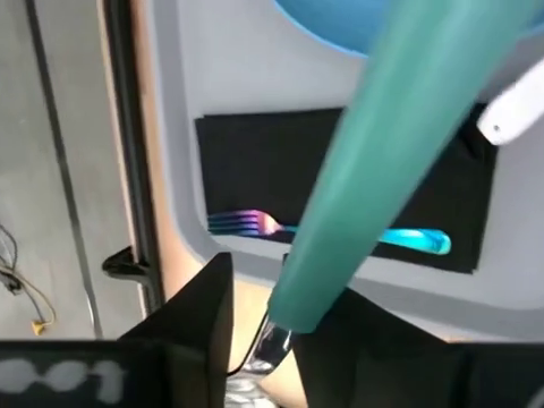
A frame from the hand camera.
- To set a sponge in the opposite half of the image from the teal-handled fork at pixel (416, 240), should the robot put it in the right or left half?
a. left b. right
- a.
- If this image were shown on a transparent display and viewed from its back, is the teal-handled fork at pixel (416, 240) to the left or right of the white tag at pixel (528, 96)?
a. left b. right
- b.
